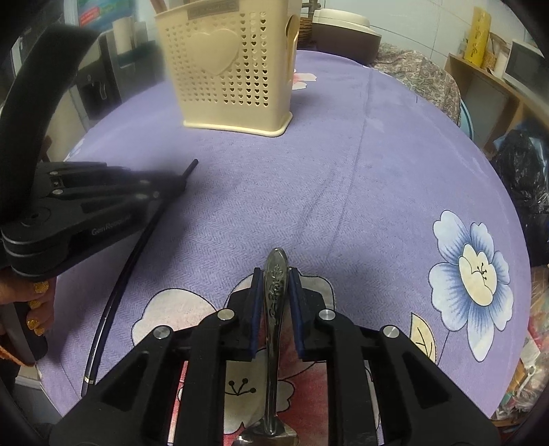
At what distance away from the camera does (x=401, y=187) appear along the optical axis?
0.175m

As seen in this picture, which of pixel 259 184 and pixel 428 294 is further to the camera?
pixel 259 184

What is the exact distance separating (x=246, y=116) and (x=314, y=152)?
8.1 centimetres

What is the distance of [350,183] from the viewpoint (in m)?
0.176

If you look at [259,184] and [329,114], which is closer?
[259,184]

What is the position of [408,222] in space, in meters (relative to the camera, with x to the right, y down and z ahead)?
(0.112, 0.001, 0.153)

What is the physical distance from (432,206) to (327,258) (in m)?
0.126

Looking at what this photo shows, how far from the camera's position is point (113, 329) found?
101 mm

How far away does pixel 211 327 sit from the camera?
68mm

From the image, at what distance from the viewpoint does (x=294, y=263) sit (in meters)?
0.135

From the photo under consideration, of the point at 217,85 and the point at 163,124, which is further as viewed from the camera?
the point at 163,124

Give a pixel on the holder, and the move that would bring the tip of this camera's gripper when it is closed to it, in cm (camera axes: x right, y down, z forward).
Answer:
(233,69), offset (-4.0, -17.9, 2.8)

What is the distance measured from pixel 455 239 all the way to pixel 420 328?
0.095m

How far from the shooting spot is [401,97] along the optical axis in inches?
12.20

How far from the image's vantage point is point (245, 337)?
0.067 m

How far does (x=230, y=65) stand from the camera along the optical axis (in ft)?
0.504

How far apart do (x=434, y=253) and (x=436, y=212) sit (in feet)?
0.156

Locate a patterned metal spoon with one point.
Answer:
(274, 298)

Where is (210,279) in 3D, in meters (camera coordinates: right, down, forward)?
(-0.042, 0.037, 0.128)

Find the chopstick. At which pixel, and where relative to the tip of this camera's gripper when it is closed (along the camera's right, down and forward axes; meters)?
[130,260], offset (-0.112, -0.007, 0.003)
